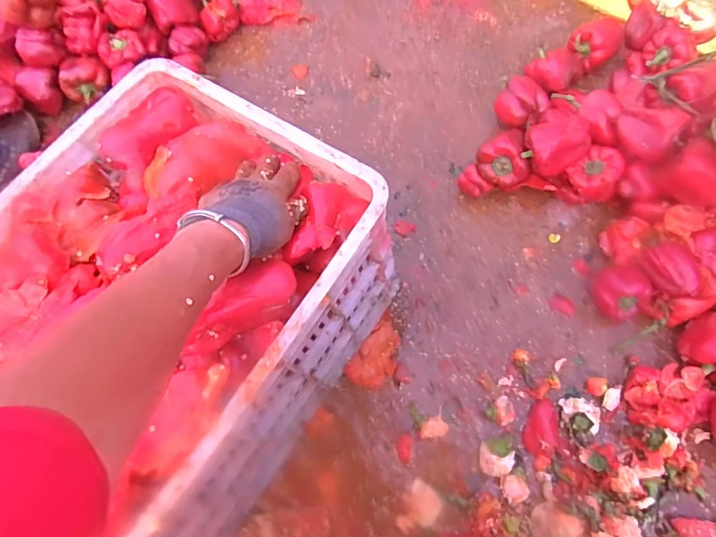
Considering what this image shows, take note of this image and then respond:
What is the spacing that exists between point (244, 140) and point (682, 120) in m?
0.572

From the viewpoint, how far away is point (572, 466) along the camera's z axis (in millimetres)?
633

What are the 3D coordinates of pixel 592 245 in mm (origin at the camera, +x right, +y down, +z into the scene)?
(386, -38, 739)

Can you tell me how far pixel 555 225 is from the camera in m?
0.763

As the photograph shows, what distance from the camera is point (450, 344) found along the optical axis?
727 mm

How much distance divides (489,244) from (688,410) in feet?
1.249

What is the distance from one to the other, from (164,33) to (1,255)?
611 millimetres

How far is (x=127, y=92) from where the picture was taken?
601mm

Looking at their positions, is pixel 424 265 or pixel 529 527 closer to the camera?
pixel 529 527

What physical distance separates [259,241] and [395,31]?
28.61 inches

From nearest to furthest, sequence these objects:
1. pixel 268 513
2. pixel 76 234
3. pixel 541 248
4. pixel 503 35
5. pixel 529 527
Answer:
pixel 76 234 → pixel 529 527 → pixel 268 513 → pixel 541 248 → pixel 503 35

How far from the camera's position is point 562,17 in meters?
0.920

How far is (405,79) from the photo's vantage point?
36.13 inches

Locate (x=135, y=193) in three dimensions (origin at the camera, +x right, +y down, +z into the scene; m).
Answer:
(-0.244, -0.083, 0.565)

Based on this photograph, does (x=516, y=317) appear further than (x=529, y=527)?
Yes

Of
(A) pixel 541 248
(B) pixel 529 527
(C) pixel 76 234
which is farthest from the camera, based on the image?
(A) pixel 541 248

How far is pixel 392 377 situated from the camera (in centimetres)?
71.4

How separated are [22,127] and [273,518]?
32.71 inches

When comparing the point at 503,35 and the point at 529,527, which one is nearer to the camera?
the point at 529,527

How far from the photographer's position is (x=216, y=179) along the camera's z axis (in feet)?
1.749

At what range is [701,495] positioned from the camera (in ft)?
1.965

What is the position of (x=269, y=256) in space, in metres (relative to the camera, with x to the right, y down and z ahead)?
(-0.083, -0.011, 0.475)

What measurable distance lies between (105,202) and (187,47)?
0.523 m
